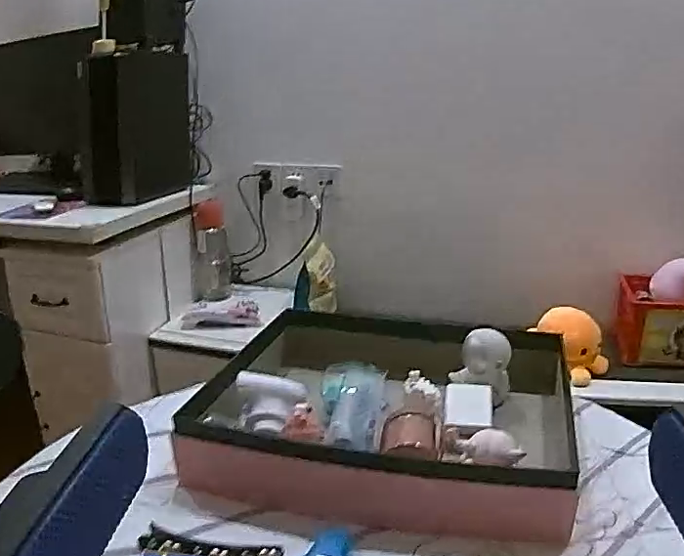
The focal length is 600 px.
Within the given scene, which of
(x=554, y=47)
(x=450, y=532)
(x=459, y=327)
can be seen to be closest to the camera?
(x=450, y=532)

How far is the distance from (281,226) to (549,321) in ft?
2.433

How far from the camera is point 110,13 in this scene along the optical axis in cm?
127.2

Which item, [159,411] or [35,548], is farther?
[159,411]

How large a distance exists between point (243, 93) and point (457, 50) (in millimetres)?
574

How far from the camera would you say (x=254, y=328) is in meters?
1.394

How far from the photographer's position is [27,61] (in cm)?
152.8

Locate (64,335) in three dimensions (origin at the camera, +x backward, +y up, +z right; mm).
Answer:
(-1250, -135, -622)

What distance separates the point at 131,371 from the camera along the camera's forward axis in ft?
4.314

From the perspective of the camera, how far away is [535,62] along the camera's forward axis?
1.318 m

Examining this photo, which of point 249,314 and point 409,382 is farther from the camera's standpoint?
point 249,314

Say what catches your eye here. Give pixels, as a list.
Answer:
- orange plush (569, 332)

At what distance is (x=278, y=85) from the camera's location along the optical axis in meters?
1.511

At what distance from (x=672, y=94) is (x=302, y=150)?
3.118 feet

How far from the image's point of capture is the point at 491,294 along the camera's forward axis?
1508mm

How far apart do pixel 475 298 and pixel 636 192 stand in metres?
0.493

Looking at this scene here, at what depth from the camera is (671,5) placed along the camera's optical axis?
118.2cm

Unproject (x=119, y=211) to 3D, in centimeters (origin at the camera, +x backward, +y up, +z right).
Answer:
(-128.0, 14.2, -49.9)
